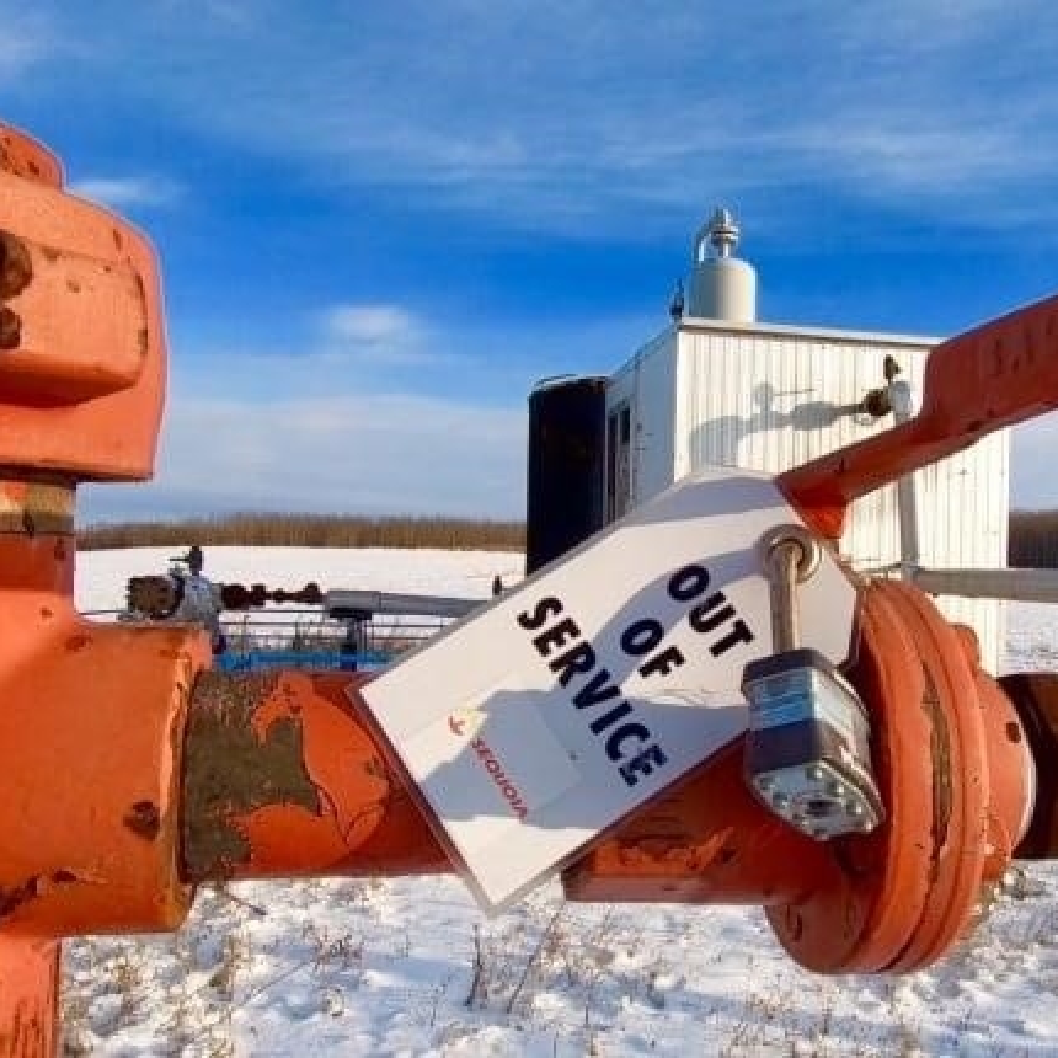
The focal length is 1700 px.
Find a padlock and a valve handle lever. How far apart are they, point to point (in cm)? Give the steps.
Padlock: at (805, 717), depth ≈ 46.3 cm
Valve handle lever: at (1032, 372), depth ≈ 48.7 cm
Gap across the image ≈ 11.7 cm
Depth gap = 48.7 - 46.3 = 2.4 cm
Distance = √(gap across the image² + depth gap²) = √(11.7² + 2.4²) = 11.9 cm
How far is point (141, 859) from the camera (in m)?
0.489
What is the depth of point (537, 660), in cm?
53.2
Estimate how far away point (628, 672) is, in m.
0.530
